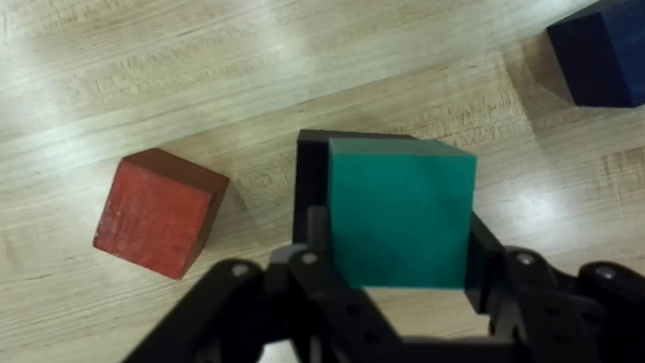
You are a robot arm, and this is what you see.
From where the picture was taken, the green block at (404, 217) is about 5.8 inches away.
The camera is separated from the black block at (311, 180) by 7.8 inches.
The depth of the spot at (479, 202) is 10.9 inches.
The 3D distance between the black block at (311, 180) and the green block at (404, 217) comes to 2.4 inches.
